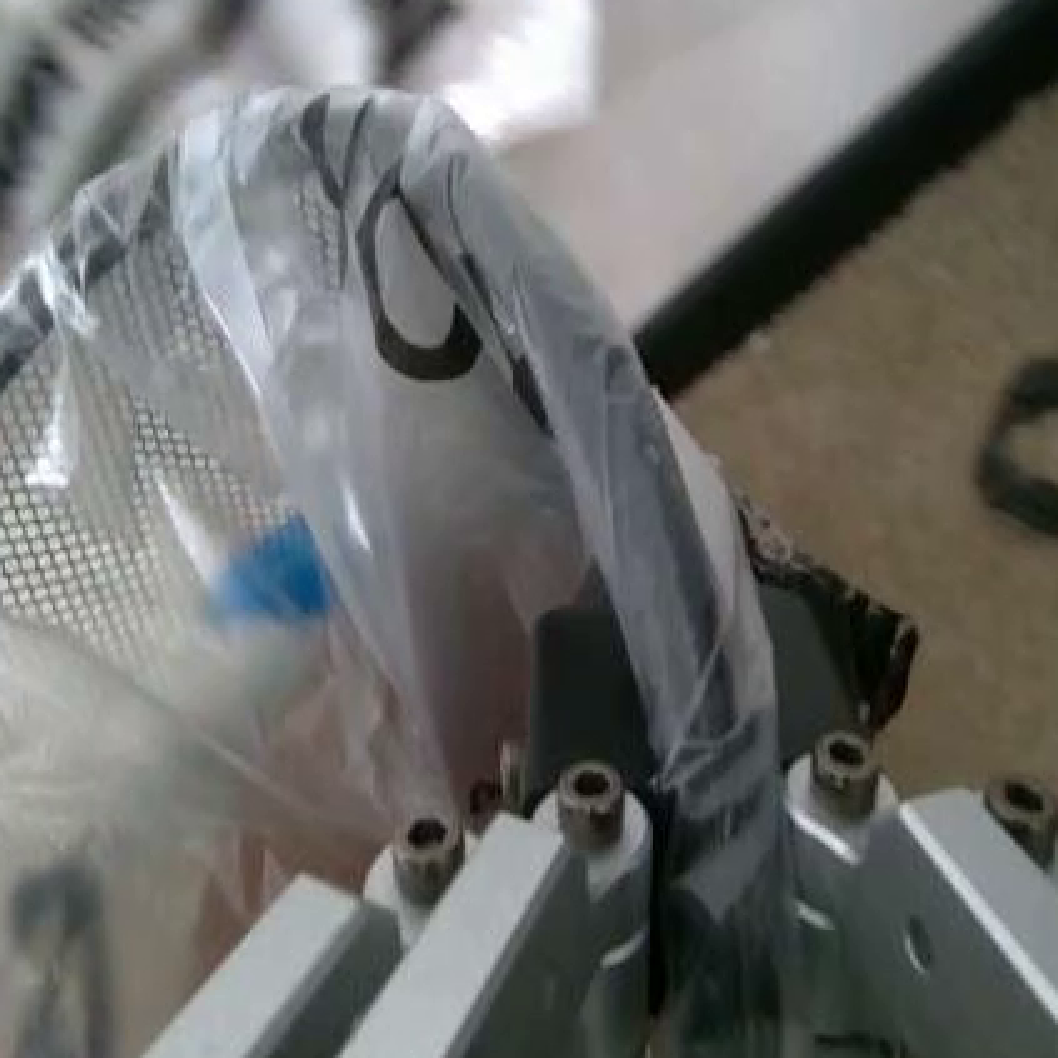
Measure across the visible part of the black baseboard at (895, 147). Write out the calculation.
True size: about 3.7 cm
Edge pixels: (876, 124), (924, 181)
Size in the image = sqrt((924 - 876)^2 + (181 - 124)^2) = 75 px
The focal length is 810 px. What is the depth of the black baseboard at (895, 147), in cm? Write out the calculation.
Depth = focal length * true size / size in the image = 810 * 3.7 / 75 = 40.0 cm
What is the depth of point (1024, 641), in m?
0.341
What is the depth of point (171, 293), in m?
0.157
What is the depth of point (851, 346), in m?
0.418
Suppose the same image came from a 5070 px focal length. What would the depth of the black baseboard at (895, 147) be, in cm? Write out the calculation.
Depth = focal length * true size / size in the image = 5070 * 3.7 / 75 = 250.1 cm
